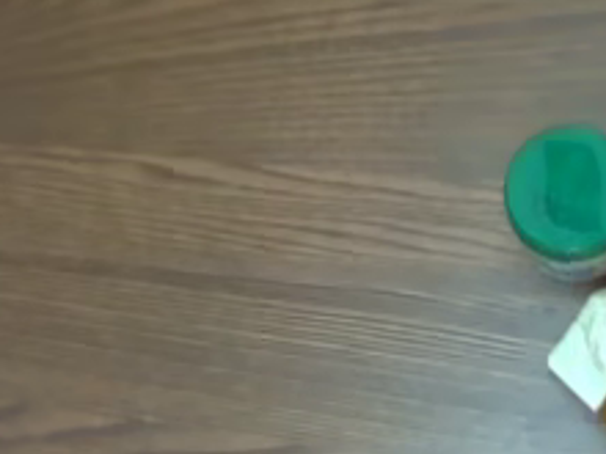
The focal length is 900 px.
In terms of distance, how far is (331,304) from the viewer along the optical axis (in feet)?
1.766

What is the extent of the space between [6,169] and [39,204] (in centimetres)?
4.1

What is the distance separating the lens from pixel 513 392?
1.609ft

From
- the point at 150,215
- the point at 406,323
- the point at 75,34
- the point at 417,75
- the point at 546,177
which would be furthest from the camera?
the point at 75,34

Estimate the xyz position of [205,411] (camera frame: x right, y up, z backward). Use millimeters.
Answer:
(-54, -107, -548)

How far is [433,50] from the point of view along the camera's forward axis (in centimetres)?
56.0

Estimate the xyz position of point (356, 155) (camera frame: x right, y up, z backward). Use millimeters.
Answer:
(35, 45, -558)

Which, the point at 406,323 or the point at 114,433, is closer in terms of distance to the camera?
the point at 406,323

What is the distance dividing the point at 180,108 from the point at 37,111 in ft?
0.356

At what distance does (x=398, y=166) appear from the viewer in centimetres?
54.7

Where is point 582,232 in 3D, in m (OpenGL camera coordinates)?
(0.135, -0.003, -0.418)

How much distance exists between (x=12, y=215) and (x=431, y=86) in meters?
0.293

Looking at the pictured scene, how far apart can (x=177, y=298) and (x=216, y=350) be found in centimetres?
4.3

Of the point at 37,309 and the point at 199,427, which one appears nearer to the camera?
the point at 199,427

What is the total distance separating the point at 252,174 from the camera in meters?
0.579

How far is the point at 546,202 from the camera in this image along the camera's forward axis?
1.401 ft

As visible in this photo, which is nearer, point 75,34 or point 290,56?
point 290,56

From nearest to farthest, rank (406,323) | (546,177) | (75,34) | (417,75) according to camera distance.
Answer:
(546,177) → (406,323) → (417,75) → (75,34)

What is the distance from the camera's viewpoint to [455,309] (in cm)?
51.3

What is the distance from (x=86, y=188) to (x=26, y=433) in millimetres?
156

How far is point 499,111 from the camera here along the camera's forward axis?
535 millimetres

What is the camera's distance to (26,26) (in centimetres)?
67.1

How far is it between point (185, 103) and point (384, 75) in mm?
136
